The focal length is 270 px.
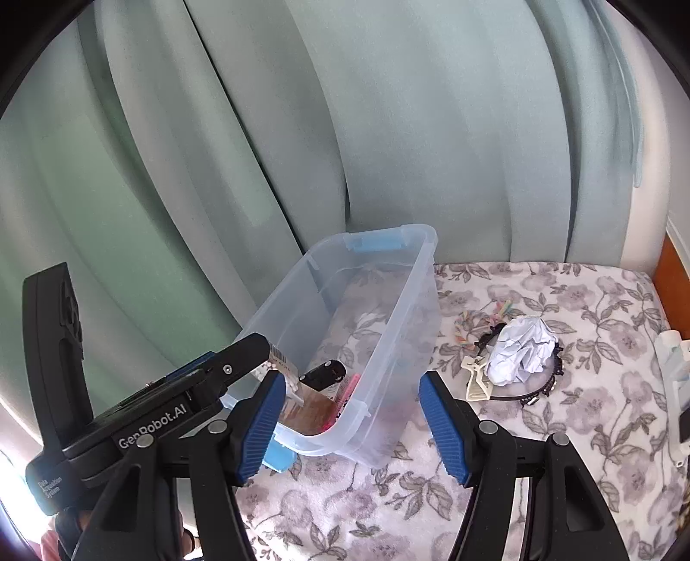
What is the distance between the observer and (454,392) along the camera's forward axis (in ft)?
1.04

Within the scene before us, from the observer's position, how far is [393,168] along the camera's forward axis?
35.3 cm

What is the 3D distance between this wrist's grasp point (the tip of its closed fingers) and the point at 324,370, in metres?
0.25

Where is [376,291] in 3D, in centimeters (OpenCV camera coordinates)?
(4.8, -2.2, 47.4)

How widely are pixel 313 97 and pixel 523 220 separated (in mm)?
373

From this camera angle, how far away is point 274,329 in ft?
1.16

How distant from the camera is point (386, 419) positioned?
0.25 metres

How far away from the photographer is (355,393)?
0.19m

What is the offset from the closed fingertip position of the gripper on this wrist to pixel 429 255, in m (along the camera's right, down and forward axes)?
(0.087, -0.090, 0.153)

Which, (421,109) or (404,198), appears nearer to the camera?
(421,109)

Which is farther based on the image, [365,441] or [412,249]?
[412,249]

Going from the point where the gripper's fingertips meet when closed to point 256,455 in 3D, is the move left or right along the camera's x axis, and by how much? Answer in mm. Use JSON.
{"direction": "left", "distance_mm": 31}

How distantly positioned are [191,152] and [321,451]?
1.339 ft

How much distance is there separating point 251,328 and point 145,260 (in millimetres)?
213

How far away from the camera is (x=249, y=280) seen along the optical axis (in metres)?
0.42

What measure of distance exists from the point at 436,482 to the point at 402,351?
16.1 centimetres

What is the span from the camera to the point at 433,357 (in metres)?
0.37

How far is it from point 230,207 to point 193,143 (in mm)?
123

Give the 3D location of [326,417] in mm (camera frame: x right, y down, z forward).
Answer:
(-29, 139, 302)

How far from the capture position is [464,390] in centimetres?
31.1

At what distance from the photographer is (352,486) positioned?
0.27m

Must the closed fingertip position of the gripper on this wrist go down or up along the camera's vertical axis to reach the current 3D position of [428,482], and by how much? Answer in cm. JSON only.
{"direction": "down", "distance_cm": 16.7}

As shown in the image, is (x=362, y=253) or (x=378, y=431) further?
(x=362, y=253)

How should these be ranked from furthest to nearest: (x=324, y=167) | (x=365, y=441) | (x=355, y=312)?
(x=355, y=312), (x=324, y=167), (x=365, y=441)

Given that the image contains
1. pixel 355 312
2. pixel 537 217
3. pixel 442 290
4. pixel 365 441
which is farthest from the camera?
pixel 355 312

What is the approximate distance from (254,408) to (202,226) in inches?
12.53

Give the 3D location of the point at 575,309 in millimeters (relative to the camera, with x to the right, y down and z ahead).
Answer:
(349, 9, 298)
